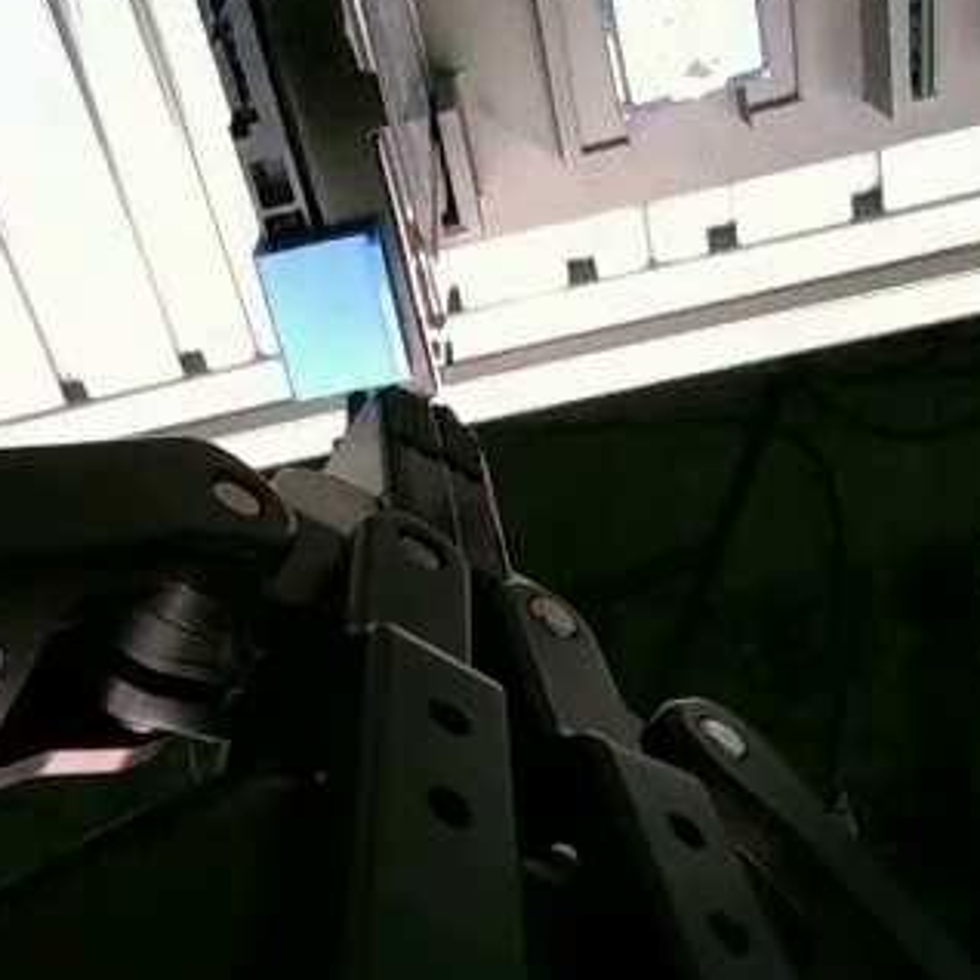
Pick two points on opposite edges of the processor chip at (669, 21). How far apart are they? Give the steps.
Real span ≈ 3.6 cm
Edges: (607, 33), (755, 6)
Span in pixels = sqrt((755 - 607)^2 + (33 - 6)^2) = 150 px
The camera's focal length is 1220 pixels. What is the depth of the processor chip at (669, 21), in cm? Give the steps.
Distance from the camera = focal length * real span / span in pixels = 1220 * 3.6 / 150 = 29.3 cm
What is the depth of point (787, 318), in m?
0.355
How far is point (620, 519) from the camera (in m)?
1.344
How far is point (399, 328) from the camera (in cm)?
19.6
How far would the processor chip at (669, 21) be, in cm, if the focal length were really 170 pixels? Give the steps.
Distance from the camera = focal length * real span / span in pixels = 170 * 3.6 / 150 = 4.1 cm
